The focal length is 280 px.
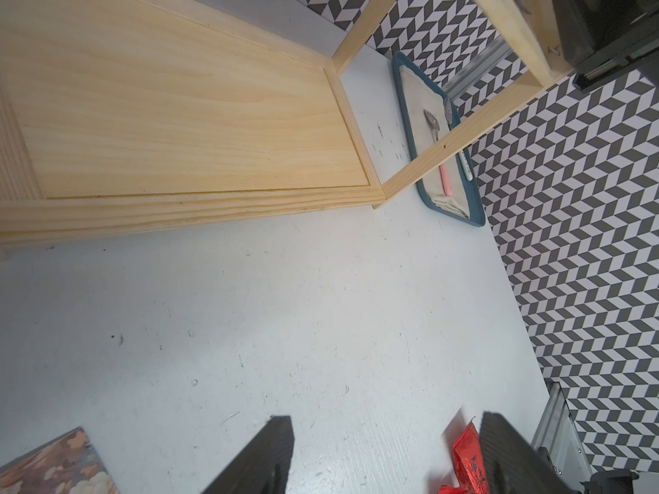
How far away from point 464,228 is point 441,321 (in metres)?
0.22

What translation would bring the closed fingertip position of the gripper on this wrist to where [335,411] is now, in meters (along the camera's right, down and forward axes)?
(-0.009, 0.081, 0.150)

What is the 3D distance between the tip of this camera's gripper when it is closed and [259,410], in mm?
147

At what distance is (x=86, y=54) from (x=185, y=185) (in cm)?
9.0

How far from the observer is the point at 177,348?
0.20 metres

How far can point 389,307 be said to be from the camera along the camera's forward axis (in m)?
0.32

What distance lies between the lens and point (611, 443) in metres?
0.49

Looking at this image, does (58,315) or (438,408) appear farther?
(438,408)

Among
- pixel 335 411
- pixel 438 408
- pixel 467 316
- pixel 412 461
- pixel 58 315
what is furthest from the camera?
pixel 467 316

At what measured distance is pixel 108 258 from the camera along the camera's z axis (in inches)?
7.65

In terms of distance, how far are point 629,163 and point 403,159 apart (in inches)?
17.33

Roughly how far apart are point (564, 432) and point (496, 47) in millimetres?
803

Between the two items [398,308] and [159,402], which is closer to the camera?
[159,402]

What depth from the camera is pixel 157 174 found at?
206mm

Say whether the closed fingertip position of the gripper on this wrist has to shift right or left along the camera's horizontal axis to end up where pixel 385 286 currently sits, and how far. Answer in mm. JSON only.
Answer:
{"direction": "right", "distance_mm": 56}

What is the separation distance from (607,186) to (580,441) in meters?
0.54

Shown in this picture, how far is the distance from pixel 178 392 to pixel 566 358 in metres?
0.74

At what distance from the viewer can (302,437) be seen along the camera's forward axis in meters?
0.22

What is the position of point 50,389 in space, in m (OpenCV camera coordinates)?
(-0.139, 0.068, 0.162)

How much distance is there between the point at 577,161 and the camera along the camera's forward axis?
1.678 ft

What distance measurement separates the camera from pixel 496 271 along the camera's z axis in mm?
536

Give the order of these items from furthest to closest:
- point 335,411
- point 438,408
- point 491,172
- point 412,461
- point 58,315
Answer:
point 491,172, point 438,408, point 412,461, point 335,411, point 58,315

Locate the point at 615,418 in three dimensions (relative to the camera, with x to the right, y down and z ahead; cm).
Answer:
(61.2, 34.3, 48.2)

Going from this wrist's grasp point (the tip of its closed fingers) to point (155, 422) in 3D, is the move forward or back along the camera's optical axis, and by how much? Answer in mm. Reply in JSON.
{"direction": "forward", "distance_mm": 86}

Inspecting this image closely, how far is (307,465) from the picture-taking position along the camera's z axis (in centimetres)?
21.2

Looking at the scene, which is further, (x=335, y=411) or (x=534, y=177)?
(x=534, y=177)

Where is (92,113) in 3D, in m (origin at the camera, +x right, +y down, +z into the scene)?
(-0.140, -0.075, 0.200)
